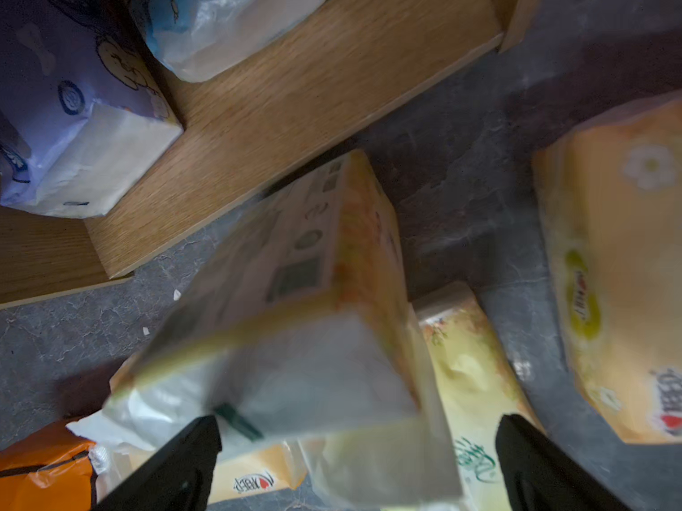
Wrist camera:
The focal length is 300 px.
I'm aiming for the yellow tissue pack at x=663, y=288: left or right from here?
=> right
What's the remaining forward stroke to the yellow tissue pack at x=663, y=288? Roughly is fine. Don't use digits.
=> three centimetres
